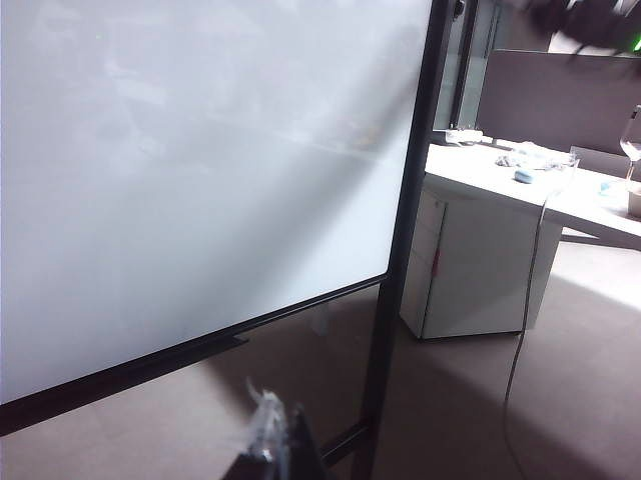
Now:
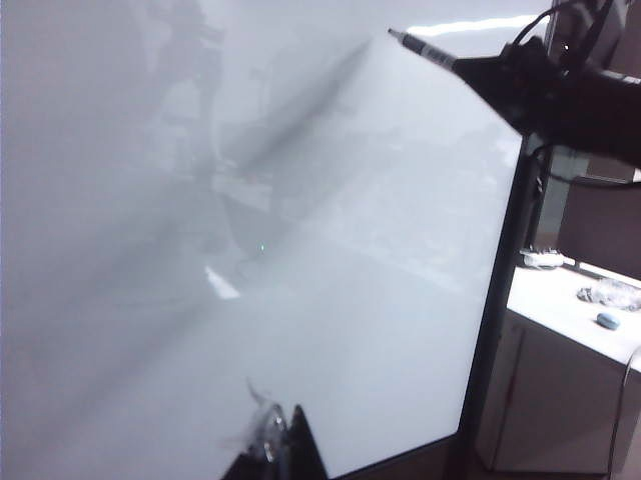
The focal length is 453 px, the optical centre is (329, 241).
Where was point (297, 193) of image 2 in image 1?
out of view
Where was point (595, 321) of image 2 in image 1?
[512, 178]
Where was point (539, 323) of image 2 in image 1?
[461, 182]
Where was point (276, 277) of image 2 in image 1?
[168, 66]
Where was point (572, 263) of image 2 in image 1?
[489, 141]
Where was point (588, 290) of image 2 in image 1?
[505, 157]
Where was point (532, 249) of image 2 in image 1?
[453, 127]
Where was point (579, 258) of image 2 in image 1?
[496, 136]
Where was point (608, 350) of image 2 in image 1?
[524, 197]
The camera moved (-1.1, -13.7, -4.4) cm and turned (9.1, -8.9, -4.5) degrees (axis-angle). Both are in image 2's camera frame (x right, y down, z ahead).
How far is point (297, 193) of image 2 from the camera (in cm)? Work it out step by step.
Match in image 1: out of view, so can't triangulate
Depth by eye ≈ 47.7 cm
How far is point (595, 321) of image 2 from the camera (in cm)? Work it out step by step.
Match in image 1: (512, 178)
Lens distortion: small
With the camera's turn undone = (512, 178) rotated by (-9.1, 8.9, 4.5) degrees = (600, 267)
Parallax in y = 267 − 321 = -54 px
Pixels from centre = 267 − 241 = 26 px
Depth = (focal length × move down − pixels from centre × move ahead) / parallax = (453 × (-13.7) − 26 × (-4.4)) / (-54) = (-6206.1 − (-114.4)) / (-54) = -6091.7 / (-54) = 112.8 cm
